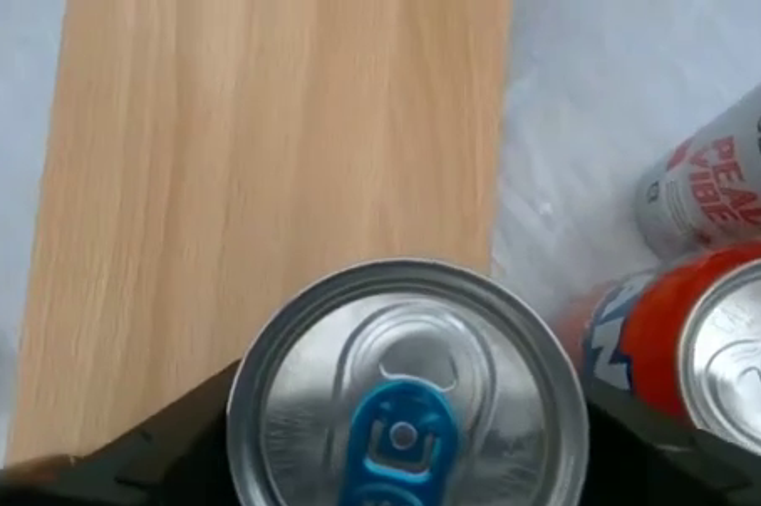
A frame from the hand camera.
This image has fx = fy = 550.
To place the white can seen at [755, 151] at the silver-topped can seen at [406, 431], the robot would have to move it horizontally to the left in the image.
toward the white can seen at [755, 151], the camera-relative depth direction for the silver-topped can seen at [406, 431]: farther
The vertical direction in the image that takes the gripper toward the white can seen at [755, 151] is up.
